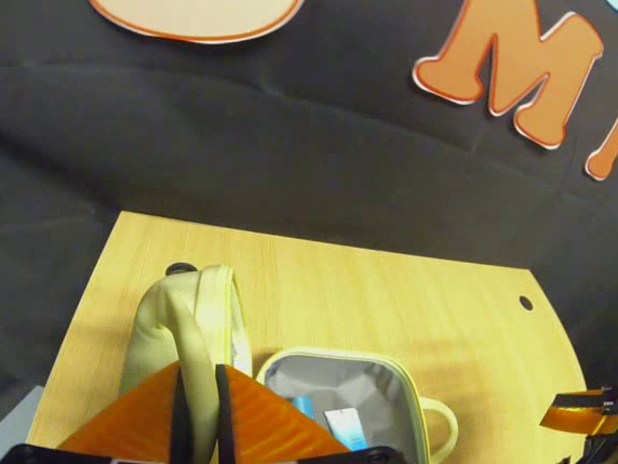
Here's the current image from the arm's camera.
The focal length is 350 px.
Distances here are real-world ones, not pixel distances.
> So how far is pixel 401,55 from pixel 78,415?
about 64.8 cm
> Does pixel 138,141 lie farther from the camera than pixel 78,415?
yes
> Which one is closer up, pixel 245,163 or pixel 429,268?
pixel 245,163
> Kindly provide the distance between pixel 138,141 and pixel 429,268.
about 67.2 cm
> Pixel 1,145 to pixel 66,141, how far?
about 13.1 cm
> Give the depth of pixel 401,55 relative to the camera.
about 39.3 cm
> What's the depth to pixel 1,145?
about 38.5 cm
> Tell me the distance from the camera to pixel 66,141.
about 42.2 cm
